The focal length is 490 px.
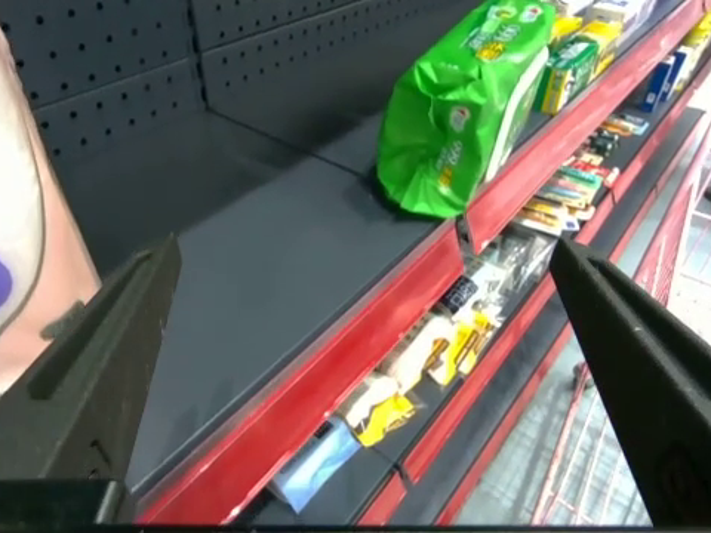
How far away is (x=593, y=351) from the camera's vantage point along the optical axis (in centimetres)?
11.0

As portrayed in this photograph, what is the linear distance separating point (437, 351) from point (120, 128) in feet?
1.73

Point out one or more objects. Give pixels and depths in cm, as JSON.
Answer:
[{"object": "wipes", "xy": [461, 102], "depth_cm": 30.1}, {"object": "grey shelf board", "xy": [274, 253], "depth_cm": 33.9}]

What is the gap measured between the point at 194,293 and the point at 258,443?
108mm

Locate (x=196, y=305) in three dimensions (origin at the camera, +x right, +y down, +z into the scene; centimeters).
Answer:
(-10.2, 2.5, 30.3)

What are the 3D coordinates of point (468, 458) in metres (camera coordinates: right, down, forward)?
(0.235, 0.403, 1.022)

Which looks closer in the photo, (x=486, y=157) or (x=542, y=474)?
(x=486, y=157)

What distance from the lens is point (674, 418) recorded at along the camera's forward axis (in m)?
0.08

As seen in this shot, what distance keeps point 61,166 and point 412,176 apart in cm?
30.5

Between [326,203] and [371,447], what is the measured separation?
0.42 metres

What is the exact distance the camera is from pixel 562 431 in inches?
47.19

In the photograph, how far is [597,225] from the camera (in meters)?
1.07

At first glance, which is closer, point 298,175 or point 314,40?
point 298,175

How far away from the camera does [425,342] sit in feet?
2.42

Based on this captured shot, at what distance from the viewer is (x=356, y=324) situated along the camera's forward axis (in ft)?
1.00

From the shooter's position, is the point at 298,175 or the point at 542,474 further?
the point at 542,474

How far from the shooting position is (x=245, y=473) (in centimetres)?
25.3

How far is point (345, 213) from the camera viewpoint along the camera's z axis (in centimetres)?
37.4
